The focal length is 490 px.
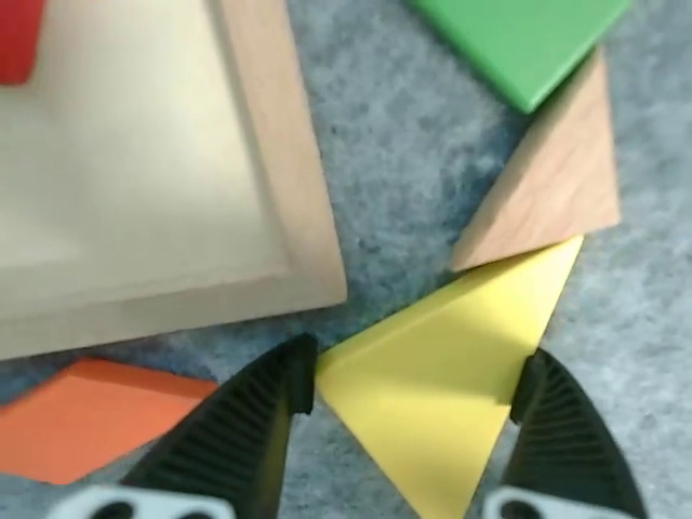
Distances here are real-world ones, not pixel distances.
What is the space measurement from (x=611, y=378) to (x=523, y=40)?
0.278 ft

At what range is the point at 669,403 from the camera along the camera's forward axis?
12.5cm

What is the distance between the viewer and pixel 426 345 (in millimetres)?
109

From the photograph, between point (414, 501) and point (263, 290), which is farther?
point (414, 501)

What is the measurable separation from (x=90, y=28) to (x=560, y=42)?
82mm

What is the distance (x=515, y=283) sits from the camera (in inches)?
4.05

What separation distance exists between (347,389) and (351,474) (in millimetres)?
36

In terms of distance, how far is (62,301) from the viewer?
4.20 inches

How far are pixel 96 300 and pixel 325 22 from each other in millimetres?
74

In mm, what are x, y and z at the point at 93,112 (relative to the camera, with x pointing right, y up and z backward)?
(-50, 28, -92)

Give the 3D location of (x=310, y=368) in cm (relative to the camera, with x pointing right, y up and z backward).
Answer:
(-1.1, -2.4, -11.0)

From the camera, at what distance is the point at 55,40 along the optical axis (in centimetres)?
8.7

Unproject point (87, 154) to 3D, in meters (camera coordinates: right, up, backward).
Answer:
(-0.053, 0.021, -0.096)

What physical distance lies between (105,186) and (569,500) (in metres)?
0.101

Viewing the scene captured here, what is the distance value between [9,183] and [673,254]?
14.1cm

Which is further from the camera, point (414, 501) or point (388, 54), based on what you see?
point (414, 501)

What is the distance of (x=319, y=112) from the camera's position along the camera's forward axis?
0.314ft

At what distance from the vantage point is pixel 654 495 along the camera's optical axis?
0.139 metres

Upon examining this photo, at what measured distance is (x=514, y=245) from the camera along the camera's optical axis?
0.318 feet

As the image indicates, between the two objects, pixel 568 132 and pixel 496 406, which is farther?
pixel 496 406

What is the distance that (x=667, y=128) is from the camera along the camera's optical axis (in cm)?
9.7
